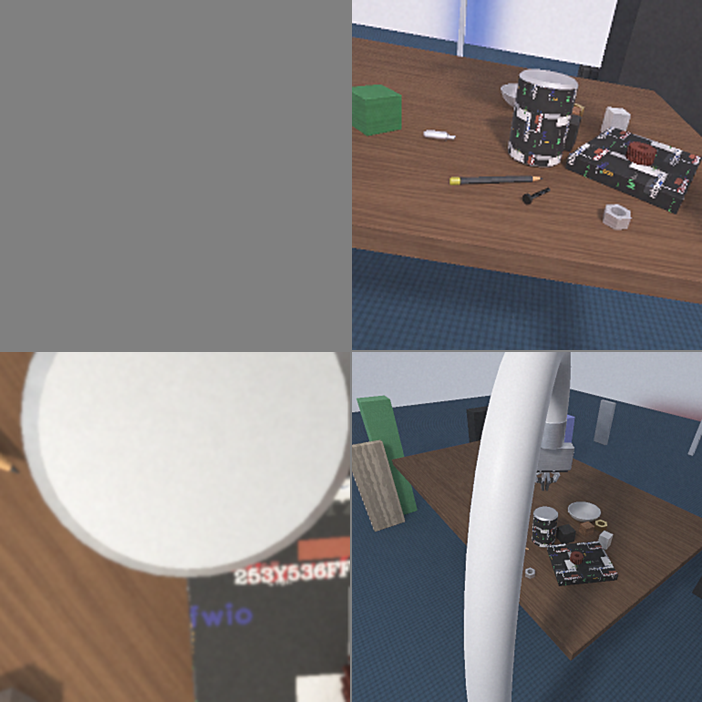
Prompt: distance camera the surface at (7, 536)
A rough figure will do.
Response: approx. 33 centimeters

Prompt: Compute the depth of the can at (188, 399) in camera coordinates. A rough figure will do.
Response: approx. 20 centimeters

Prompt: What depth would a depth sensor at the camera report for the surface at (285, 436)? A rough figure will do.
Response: approx. 21 centimeters

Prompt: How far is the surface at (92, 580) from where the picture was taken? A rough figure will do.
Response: approx. 34 centimeters

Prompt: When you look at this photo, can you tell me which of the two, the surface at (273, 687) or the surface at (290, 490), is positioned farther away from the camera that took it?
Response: the surface at (273, 687)

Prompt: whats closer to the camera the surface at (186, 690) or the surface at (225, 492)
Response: the surface at (225, 492)

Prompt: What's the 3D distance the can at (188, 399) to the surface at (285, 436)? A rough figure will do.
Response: approx. 2 centimeters

